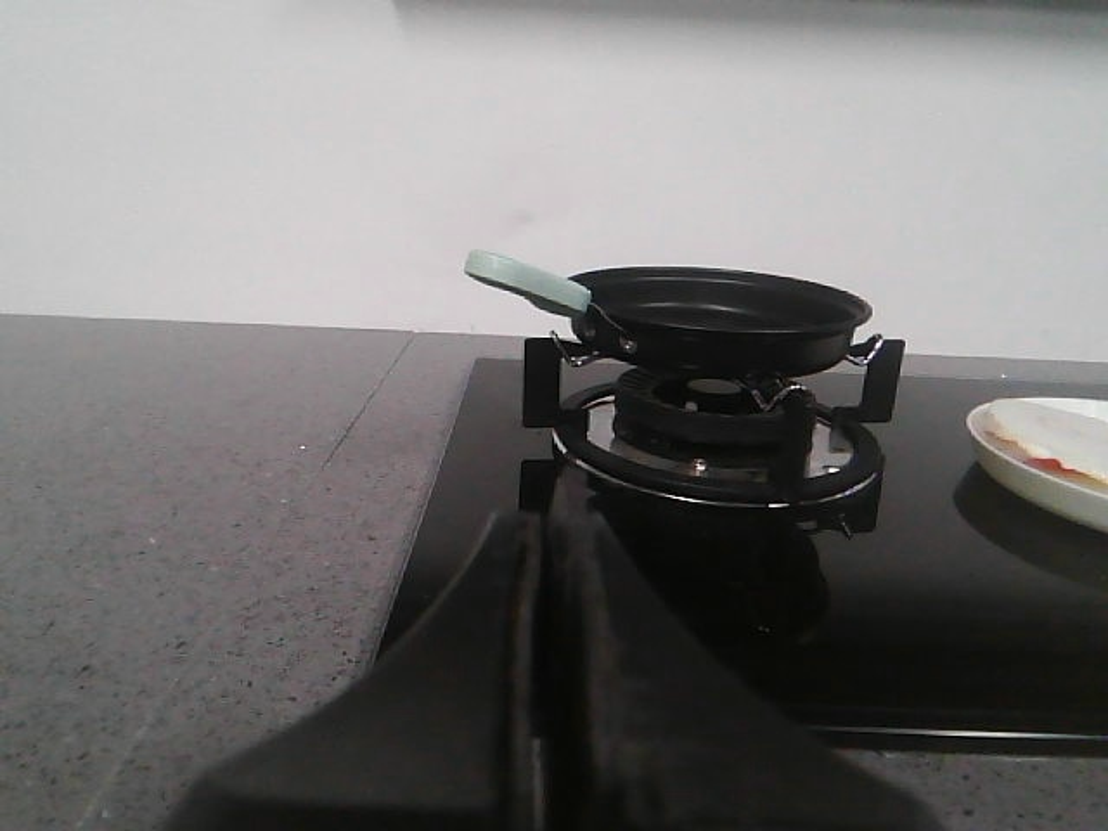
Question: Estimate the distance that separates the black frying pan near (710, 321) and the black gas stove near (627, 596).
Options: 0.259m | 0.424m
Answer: 0.424m

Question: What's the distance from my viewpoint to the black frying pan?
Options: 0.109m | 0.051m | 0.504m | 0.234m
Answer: 0.504m

